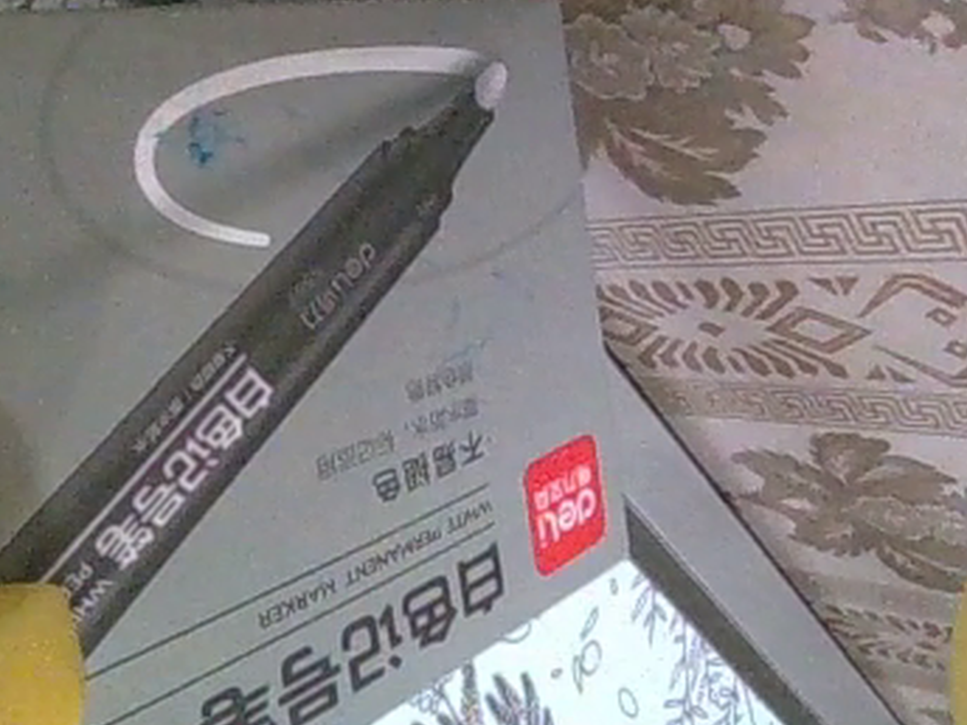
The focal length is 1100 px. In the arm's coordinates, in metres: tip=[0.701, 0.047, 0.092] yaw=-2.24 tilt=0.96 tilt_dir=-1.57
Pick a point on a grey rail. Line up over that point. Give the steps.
Grey rail: at (794, 681)
Spot straight below the gripper: (282, 573)
Gap right in the picture ≈ 0.181 m
Gap up in the picture ≈ -0.062 m
Picture right, in the arm's axes = (cos(yaw), sin(yaw)) = (cos(-2.24), sin(-2.24)) = (-0.620, -0.784)
Picture up, in the arm's axes = (-sin(yaw), cos(yaw)) = (0.784, -0.620)
Move = gap right × picture right + gap up × picture up = 0.181 × (-0.620, -0.784) + (-0.062) × (0.784, -0.620) = (-0.161, -0.103) m
Target = tip + move = (0.701, 0.047) + (-0.161, -0.103) = (0.540, -0.056) m
Distance to move = √((-0.161)² + (-0.103)²) = 0.191 m
Lined up already (within 0.02 m)? 0.191 ≥ 0.02, so no
